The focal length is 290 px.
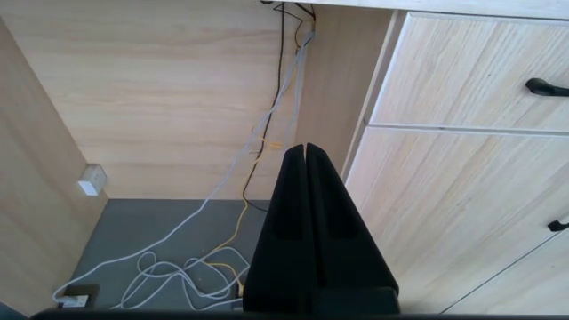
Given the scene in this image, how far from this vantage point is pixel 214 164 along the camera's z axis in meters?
1.092

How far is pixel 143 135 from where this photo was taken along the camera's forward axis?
3.217ft

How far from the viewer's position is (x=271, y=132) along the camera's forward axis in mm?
980

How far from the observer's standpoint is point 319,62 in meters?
0.615

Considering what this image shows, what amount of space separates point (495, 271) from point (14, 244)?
126.4cm

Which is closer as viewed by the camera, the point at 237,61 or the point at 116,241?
the point at 237,61

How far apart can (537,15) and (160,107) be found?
0.883m

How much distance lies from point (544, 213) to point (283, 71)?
2.138 feet

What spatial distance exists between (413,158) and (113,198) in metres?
1.213

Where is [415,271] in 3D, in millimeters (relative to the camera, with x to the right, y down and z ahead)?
(309, 246, 721)

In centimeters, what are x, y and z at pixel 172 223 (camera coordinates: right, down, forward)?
(-45.5, 21.1, 116.2)

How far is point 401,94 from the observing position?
0.331 metres

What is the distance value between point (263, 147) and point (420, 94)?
73.5 centimetres

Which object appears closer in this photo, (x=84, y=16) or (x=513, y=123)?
(x=513, y=123)

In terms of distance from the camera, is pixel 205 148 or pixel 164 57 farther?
pixel 205 148

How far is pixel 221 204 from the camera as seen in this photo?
1226 mm

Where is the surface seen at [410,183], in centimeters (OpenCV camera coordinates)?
(18.8, 2.1, 45.6)

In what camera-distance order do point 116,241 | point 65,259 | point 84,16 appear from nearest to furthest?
1. point 84,16
2. point 65,259
3. point 116,241

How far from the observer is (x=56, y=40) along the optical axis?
2.456 feet

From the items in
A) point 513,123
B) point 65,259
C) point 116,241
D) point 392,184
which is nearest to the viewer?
point 513,123

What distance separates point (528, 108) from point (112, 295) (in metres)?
1.193

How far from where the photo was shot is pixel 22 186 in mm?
799

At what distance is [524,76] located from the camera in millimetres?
326
